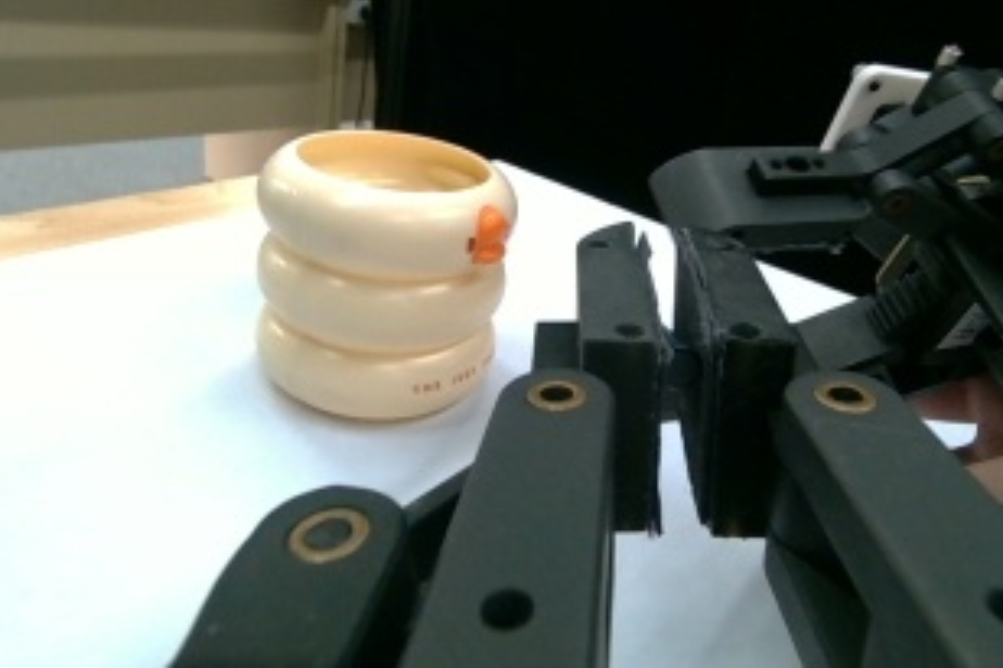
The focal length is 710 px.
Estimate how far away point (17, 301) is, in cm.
32.0
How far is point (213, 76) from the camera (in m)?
1.558
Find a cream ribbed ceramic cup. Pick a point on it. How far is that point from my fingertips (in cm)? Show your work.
Where the fingertips would meet: at (646, 324), depth ≈ 11.4 cm
Cream ribbed ceramic cup: at (385, 203), depth ≈ 25.2 cm
Ahead = object depth − fingertip depth = 25.2 − 11.4 = 13.8 cm
Right of the fingertips ≈ -8.1 cm
Down from the fingertips ≈ -3.4 cm
Straight-line distance = √(ahead² + right² + down²) = √(13.8² + (-8.1)² + (-3.4)²) = 16.4 cm
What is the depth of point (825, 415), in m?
0.072
